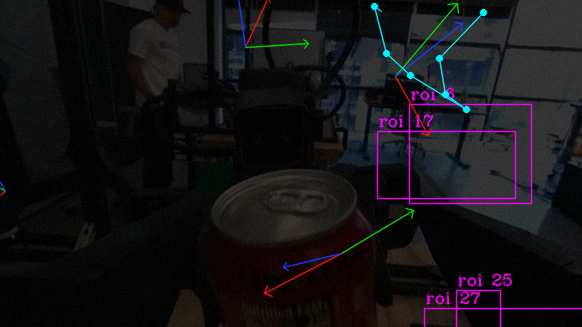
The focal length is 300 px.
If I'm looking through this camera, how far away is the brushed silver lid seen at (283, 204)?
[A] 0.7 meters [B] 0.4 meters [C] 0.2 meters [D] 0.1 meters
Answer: [D]
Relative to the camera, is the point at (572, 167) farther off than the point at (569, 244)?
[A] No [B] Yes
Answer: [B]
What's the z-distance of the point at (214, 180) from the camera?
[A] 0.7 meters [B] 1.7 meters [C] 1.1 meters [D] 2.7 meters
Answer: [B]
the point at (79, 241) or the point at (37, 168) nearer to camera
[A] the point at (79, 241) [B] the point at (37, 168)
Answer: [A]
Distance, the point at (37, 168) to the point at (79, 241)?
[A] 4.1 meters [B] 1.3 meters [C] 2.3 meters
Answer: [C]
